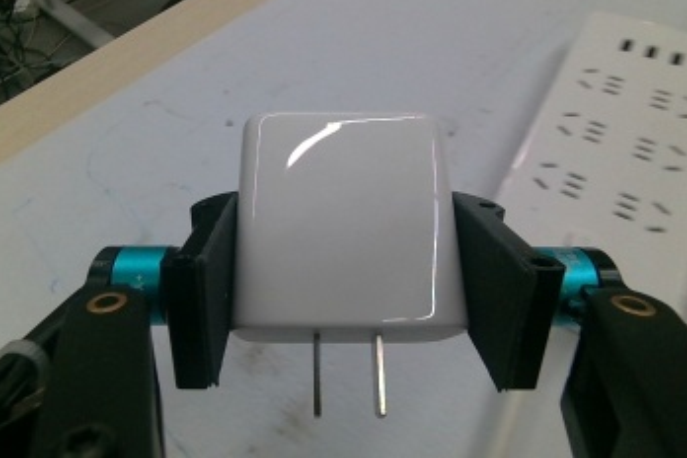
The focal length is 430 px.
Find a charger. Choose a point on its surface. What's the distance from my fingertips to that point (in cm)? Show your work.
Where the fingertips would meet: at (340, 249), depth ~ 11.4 cm
Charger: at (348, 265), depth ~ 9.1 cm
Forward = object depth - fingertip depth = 9.1 - 11.4 = -2.3 cm
Right of the fingertips ~ 0.0 cm
Down from the fingertips ~ 0.2 cm
Total distance = sqrt(forward**2 + right**2 + down**2) = sqrt((-2.3)**2 + 0.0**2 + 0.2**2) = 2.3 cm
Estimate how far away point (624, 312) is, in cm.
6.8
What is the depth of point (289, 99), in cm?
30.6
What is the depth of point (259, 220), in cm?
9.6
